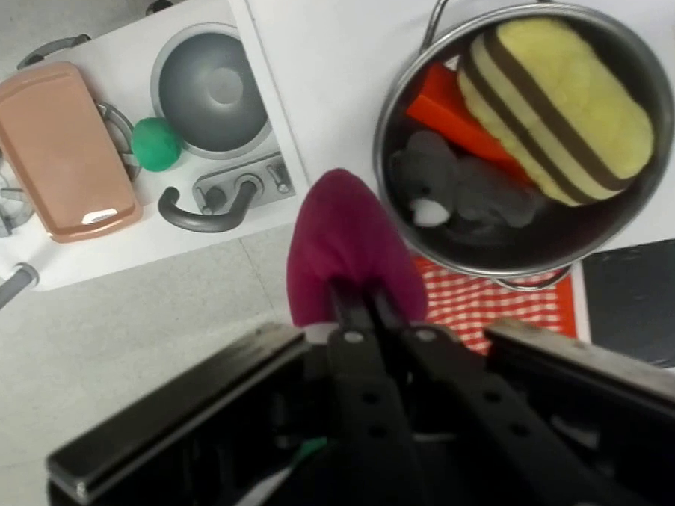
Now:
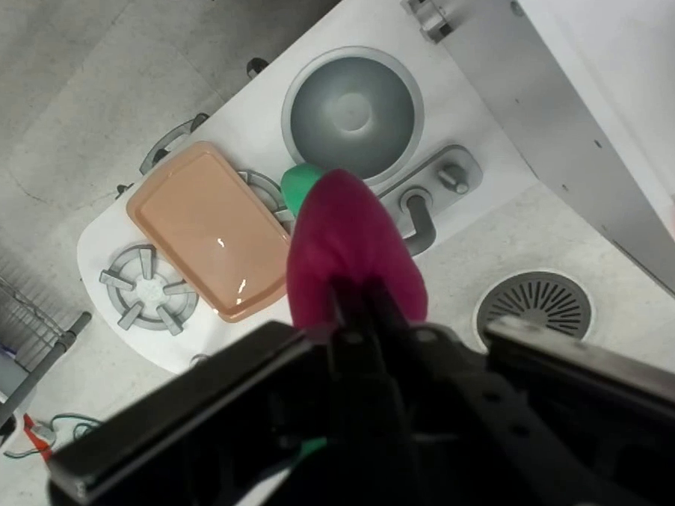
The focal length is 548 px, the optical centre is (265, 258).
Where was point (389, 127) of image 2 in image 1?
[251, 113]
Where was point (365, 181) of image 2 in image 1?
[213, 153]
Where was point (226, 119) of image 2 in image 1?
[101, 49]
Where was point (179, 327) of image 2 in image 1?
[7, 231]
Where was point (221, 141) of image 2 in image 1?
[90, 68]
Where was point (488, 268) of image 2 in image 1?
hidden
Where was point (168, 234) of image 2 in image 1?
[16, 139]
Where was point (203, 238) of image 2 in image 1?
[49, 154]
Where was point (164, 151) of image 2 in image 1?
[40, 57]
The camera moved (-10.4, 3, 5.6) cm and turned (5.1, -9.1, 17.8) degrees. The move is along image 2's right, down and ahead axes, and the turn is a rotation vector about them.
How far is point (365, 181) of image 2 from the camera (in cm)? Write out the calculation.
Match in image 1: (213, 153)
Lens distortion: small
Corrected for the turn = (213, 153) rotated by (-5.1, 9.1, -17.8) degrees = (277, 210)
Disparity in x = 277 - 365 = -88 px
Pixels from centre = 277 - 265 = 12 px
Depth = (focal length · move right - pixels from centre · move ahead) / disparity = (548 · (-10.4) - 12 · 5.6) / (-88) = (-5699.2 - 67.2) / (-88) = -5766.4 / (-88) = 65.5 cm
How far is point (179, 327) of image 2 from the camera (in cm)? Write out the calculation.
Match in image 1: (7, 231)
Lens distortion: small
Corrected for the turn = (7, 231) rotated by (-5.1, 9.1, -17.8) degrees = (116, 342)
Disparity in x = 116 - 179 = -63 px
Pixels from centre = 116 - 265 = -149 px
Depth = (focal length · move right - pixels from centre · move ahead) / disparity = (548 · (-10.4) - (-149) · 5.6) / (-63) = (-5699.2 - (-834.4)) / (-63) = -4864.8 / (-63) = 77.2 cm
